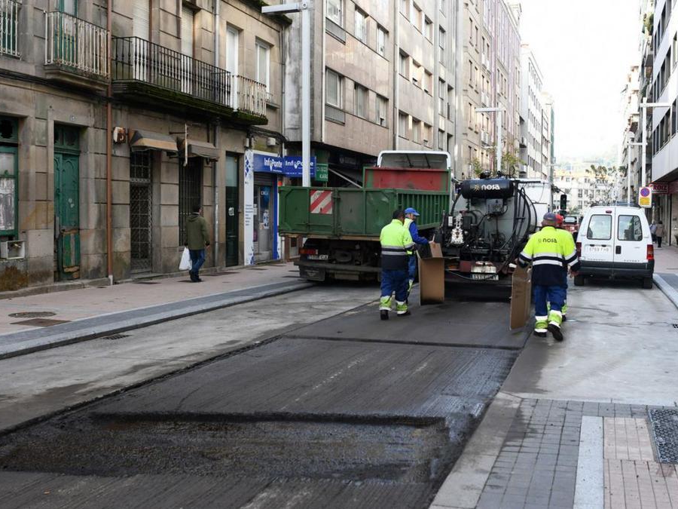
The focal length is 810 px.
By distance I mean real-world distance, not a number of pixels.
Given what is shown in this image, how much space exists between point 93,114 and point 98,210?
6.85 feet

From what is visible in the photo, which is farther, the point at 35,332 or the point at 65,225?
the point at 65,225

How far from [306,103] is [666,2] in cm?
3177

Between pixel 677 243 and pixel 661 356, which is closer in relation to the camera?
pixel 661 356

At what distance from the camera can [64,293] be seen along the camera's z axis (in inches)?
637

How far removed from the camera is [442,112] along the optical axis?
5087 cm

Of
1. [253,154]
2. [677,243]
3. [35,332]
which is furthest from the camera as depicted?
[677,243]

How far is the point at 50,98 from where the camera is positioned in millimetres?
16307

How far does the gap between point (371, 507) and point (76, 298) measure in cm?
1207

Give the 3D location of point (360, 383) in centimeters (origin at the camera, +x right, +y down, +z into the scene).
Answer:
(21, 126, 795)

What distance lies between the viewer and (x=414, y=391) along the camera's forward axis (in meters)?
7.58

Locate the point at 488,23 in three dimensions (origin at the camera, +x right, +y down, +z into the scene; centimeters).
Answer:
(1226, -1891, 6704)

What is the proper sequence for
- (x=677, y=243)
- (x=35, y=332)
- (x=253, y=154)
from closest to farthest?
(x=35, y=332)
(x=253, y=154)
(x=677, y=243)

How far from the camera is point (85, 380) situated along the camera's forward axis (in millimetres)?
8214

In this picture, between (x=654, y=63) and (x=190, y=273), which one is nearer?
(x=190, y=273)

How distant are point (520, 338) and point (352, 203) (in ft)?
24.5

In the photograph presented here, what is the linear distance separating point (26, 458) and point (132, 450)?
2.32ft

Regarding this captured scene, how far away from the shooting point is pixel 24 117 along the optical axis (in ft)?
51.6

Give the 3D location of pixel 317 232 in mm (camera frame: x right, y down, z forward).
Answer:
(-482, -489, 18244)

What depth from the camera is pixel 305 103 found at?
21050 millimetres

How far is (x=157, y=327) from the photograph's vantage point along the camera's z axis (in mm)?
12289

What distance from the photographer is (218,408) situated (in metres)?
6.92

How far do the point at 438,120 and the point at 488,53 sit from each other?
20785 millimetres
